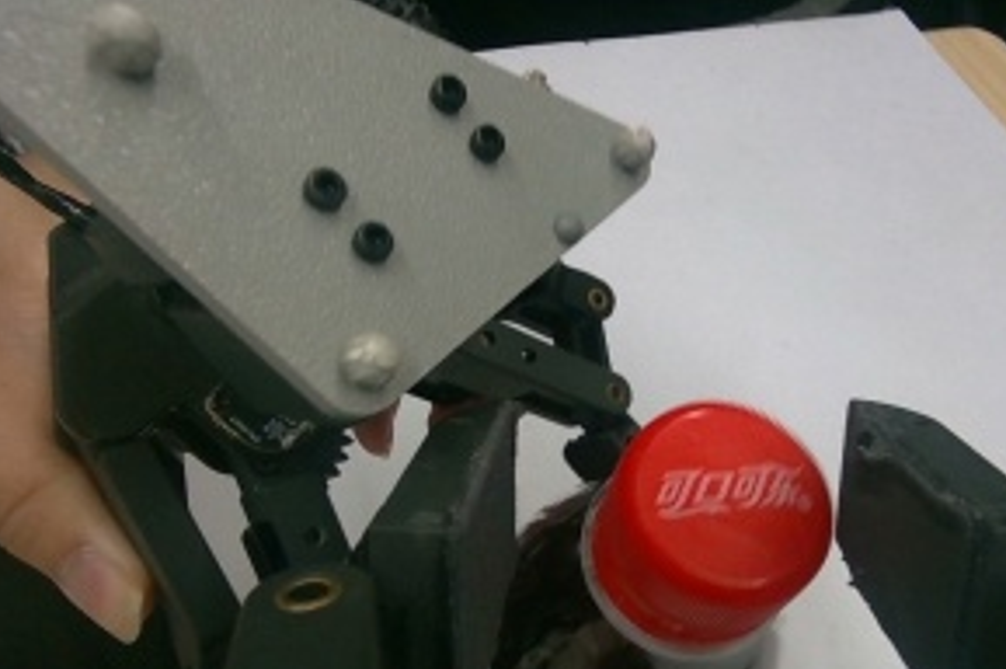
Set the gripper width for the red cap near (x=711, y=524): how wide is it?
35 mm.
